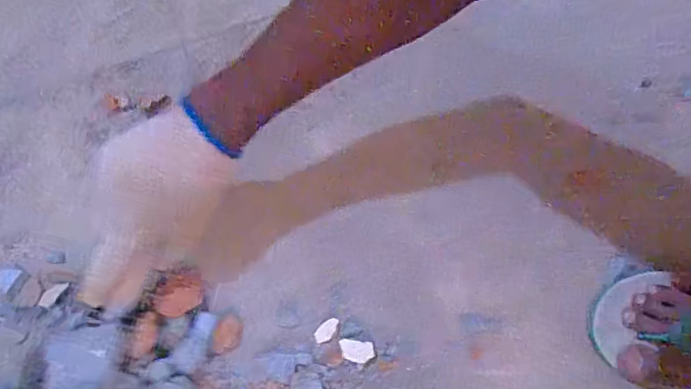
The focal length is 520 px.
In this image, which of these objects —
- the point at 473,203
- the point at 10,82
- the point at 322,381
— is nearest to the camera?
the point at 322,381

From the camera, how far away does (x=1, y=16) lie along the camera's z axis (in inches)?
24.64

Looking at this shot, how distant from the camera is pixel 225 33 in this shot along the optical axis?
2.138ft

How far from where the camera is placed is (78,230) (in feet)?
1.810

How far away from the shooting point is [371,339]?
0.504 metres

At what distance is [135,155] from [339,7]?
0.310m

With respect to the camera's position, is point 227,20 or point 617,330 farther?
point 227,20

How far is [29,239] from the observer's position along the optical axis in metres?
0.546

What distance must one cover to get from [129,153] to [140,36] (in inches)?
6.12

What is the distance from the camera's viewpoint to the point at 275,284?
524 mm

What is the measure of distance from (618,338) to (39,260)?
1.878 ft

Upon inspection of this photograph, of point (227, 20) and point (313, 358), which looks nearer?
point (313, 358)

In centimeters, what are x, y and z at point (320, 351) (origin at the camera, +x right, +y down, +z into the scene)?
(-2.3, 15.0, 49.9)

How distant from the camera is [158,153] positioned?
0.581m

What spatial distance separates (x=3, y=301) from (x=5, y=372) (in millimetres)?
69

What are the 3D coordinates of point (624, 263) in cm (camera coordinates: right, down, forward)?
(28.1, 6.9, 50.9)

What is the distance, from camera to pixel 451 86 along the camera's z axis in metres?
0.565

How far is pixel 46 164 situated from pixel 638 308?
0.624m

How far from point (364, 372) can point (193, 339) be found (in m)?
0.162

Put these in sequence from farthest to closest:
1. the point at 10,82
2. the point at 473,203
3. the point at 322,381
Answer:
the point at 10,82, the point at 473,203, the point at 322,381

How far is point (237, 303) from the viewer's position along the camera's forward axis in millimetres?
516

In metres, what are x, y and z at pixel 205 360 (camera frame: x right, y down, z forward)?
(-0.129, 0.154, 0.492)

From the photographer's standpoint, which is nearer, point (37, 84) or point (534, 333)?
point (534, 333)
